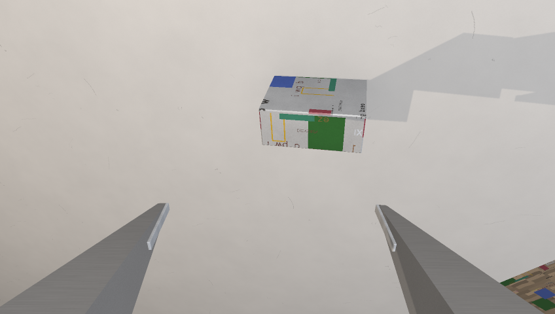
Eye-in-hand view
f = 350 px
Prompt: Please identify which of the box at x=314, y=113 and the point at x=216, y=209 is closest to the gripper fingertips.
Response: The box

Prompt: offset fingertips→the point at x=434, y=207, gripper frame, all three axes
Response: 15.8 cm right, then 10.2 cm down, then 14.0 cm forward

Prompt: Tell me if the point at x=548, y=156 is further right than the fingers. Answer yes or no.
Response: Yes

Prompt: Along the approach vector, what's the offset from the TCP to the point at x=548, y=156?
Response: 11.0 cm

